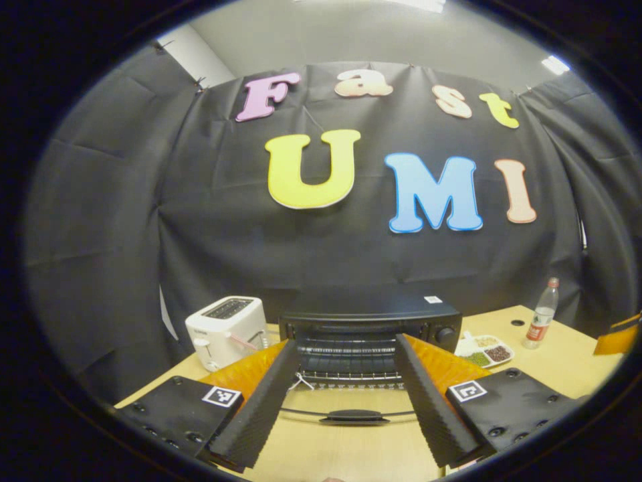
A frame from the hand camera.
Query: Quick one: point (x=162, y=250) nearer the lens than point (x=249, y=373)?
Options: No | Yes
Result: No
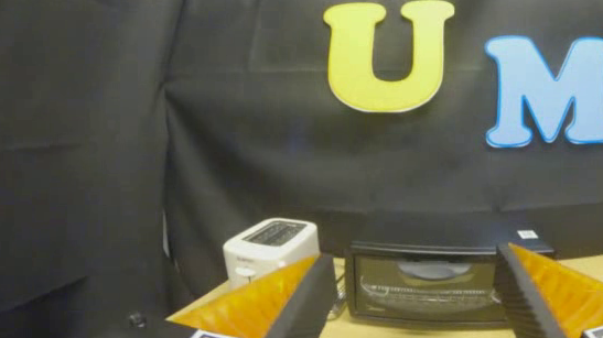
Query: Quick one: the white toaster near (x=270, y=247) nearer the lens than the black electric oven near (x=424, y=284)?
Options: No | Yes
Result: No
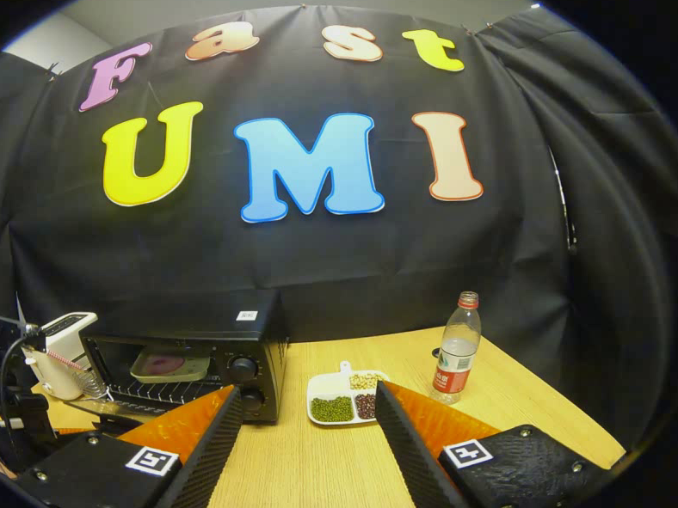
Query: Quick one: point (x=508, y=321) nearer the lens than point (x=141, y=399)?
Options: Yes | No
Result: No
